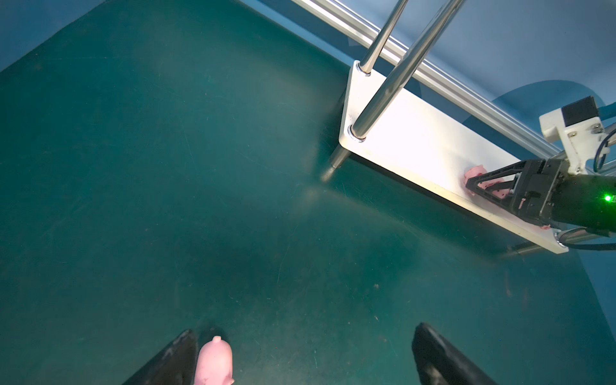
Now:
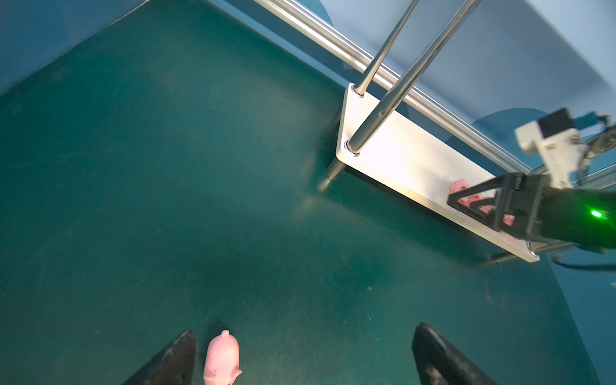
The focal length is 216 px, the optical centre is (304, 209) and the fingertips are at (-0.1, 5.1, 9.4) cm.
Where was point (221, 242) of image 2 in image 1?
[214, 239]
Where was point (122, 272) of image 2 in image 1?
[108, 274]
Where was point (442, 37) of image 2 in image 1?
[454, 3]
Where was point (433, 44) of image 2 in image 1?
[444, 10]
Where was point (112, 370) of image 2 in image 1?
[98, 379]
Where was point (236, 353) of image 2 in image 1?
[228, 361]
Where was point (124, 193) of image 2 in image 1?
[110, 190]
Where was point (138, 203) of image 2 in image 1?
[125, 201]
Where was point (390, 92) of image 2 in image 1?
[397, 67]
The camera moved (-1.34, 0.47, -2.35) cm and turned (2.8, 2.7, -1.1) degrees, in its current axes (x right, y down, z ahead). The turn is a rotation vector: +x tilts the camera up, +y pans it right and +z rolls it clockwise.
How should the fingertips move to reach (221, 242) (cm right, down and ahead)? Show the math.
In image 1: (214, 239)
Lens distortion: small
Corrected for the turn = (214, 239) rotated by (-2.8, -2.7, 1.1) degrees = (200, 249)
Parallax in x = 200 - 221 = -21 px
Pixels from centre = 200 - 304 = -104 px
Depth = (focal length × move right - pixels from centre × move ahead) / parallax = (216 × (-1.34) - (-104) × (-2.35)) / (-21) = (-289.44 - 244.4) / (-21) = -533.84 / (-21) = 25.4 cm
Right of the camera ≈ -9.7 cm
Down from the camera ≈ 3.6 cm
From the fingertips = (right, down, depth) - fingertips = (-9.7, 3.6, 25.4) - (-0.1, 5.1, 9.4) = (-9.6, -1.5, 16.0) cm
If I closed now, would that point be between the fingertips? no
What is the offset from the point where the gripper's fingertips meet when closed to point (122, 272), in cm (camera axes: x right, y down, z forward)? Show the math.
In image 1: (108, 274)
Lens distortion: small
Corrected for the turn = (108, 274) rotated by (-2.8, -2.7, 1.1) degrees = (84, 285)
Parallax in x = 84 - 122 = -38 px
Pixels from centre = 84 - 304 = -220 px
Depth = (focal length × move right - pixels from centre × move ahead) / parallax = (216 × (-1.34) - (-220) × (-2.35)) / (-38) = (-289.44 - 517) / (-38) = -806.44 / (-38) = 21.2 cm
Right of the camera ≈ -17.8 cm
Down from the camera ≈ 5.7 cm
From the fingertips = (right, down, depth) - fingertips = (-17.8, 5.7, 21.2) - (-0.1, 5.1, 9.4) = (-17.7, 0.6, 11.8) cm
If I closed now, would that point be between the fingertips? no
